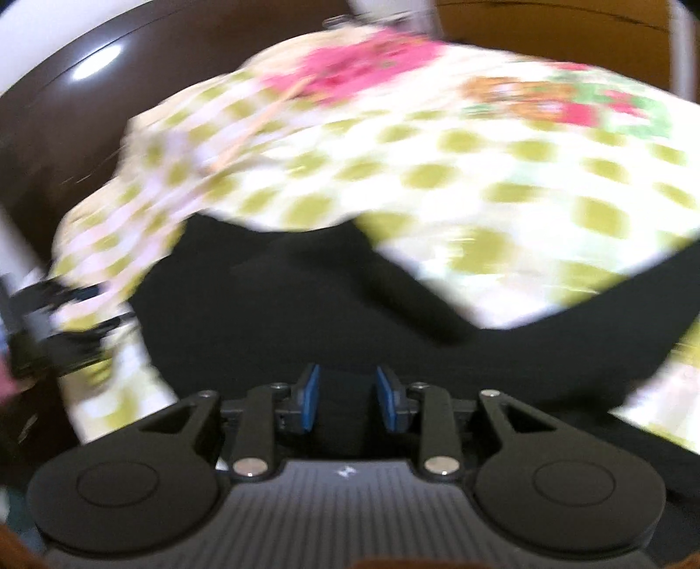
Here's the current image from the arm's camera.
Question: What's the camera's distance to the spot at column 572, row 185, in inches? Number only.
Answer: 11.6

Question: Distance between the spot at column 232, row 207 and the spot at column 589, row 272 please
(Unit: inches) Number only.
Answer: 18.6

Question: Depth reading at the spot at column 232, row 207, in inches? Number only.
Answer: 18.4

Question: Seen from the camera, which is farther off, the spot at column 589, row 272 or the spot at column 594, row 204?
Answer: spot at column 594, row 204

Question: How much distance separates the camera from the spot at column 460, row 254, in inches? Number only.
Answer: 11.0

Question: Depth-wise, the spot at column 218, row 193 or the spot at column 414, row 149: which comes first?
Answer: spot at column 414, row 149

